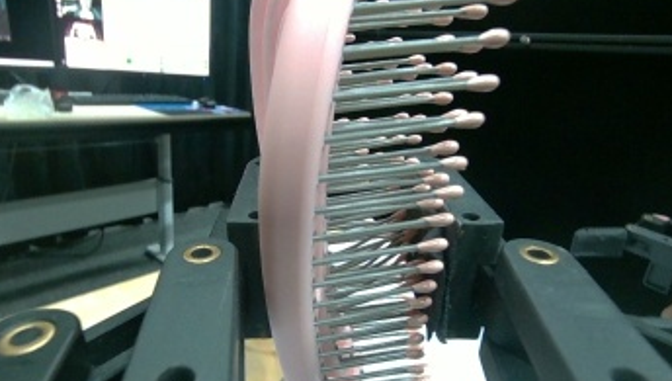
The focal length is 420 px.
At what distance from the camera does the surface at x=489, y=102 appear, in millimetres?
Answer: Depth: 1167 millimetres.
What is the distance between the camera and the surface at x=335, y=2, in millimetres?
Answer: That's 66 millimetres.
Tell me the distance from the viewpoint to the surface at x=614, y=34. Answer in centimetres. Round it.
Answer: I'd say 100 centimetres.
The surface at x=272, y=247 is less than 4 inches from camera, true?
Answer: Yes
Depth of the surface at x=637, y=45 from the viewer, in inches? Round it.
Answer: Estimated at 39 inches.
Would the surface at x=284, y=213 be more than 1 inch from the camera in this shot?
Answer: Yes
